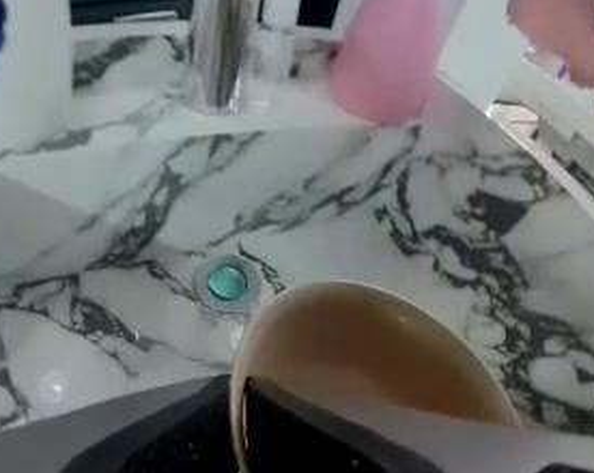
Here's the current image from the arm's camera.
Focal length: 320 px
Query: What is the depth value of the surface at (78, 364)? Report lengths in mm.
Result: ~197 mm
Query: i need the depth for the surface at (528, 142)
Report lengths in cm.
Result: ~22.8 cm
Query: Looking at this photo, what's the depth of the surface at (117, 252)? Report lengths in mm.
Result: ~242 mm
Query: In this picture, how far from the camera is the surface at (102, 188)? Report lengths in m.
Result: ~0.189 m
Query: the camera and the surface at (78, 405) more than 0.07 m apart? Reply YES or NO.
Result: YES
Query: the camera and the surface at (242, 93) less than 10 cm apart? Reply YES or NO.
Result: NO
